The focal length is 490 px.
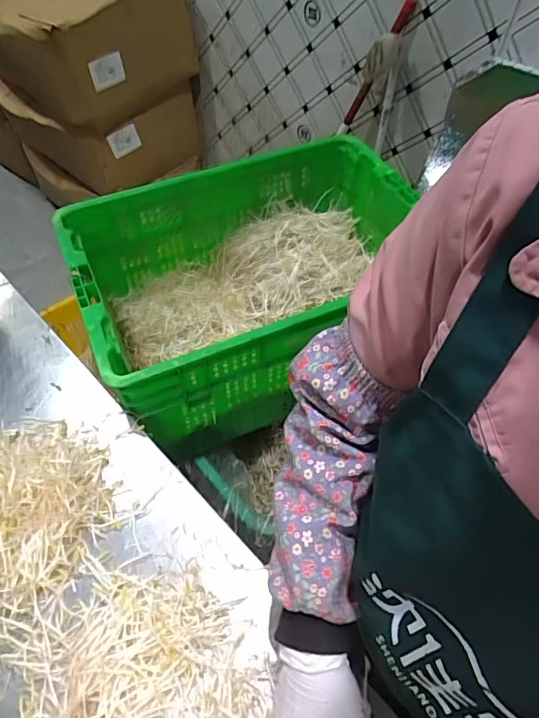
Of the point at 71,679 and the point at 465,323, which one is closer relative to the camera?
the point at 465,323

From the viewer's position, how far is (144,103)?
1.63 meters

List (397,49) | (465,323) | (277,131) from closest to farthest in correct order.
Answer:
(465,323)
(397,49)
(277,131)

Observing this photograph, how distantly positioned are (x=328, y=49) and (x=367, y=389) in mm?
1277

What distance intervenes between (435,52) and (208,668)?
50.39 inches

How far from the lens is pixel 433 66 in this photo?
114.8 cm

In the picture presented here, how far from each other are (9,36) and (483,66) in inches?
48.61

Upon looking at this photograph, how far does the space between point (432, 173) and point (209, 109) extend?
0.99 meters

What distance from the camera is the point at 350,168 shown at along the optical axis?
3.149 feet

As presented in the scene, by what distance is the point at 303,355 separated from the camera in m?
0.42

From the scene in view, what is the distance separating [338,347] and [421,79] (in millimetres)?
1077

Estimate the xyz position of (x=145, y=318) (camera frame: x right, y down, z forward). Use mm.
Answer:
(-236, -77, 930)

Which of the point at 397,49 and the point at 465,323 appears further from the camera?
the point at 397,49

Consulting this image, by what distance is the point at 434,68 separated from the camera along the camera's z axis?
115.1 centimetres

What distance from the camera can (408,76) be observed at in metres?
1.20

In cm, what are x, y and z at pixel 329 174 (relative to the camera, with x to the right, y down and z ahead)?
(12.1, -37.5, 99.2)

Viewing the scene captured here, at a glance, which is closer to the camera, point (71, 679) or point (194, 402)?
point (71, 679)

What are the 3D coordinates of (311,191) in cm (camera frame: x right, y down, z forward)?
(8.7, -34.6, 100.9)

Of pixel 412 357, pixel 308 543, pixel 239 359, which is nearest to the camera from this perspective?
pixel 412 357

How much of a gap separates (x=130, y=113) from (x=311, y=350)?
5.017ft

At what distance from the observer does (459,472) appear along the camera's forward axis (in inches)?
10.46

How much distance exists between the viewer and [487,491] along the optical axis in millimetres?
257

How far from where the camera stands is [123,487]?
0.62 metres
